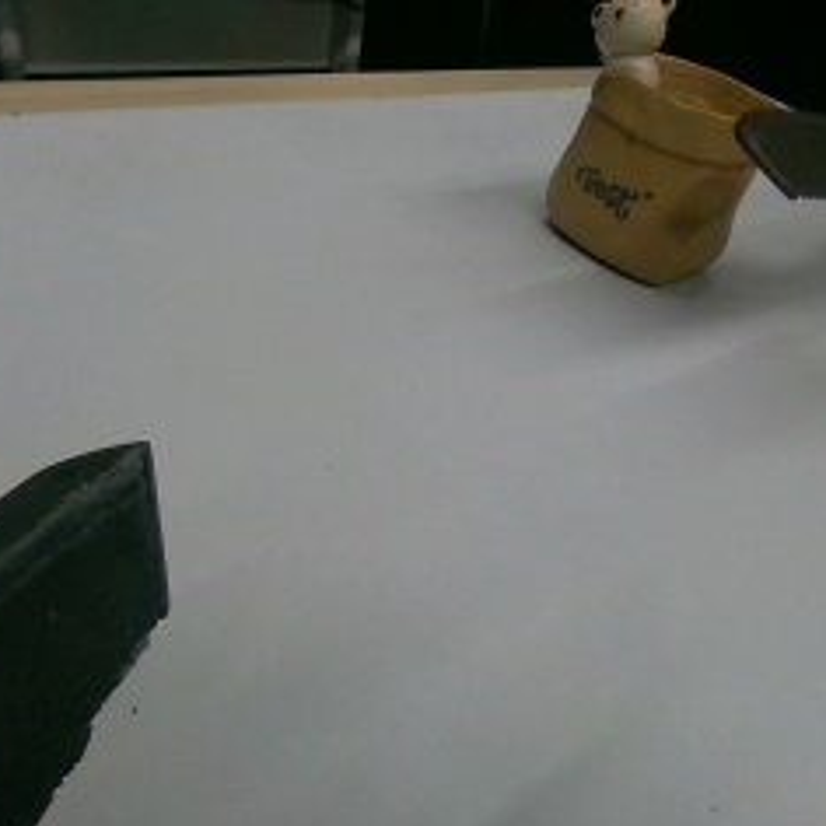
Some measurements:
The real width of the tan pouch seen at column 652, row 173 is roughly 74 millimetres.
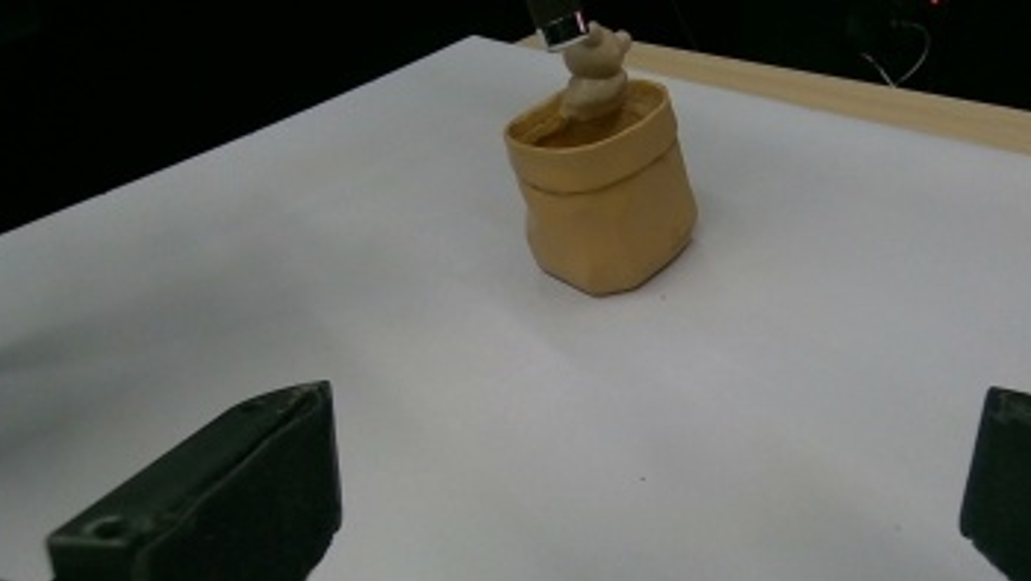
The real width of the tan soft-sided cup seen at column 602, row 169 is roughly 74 millimetres.
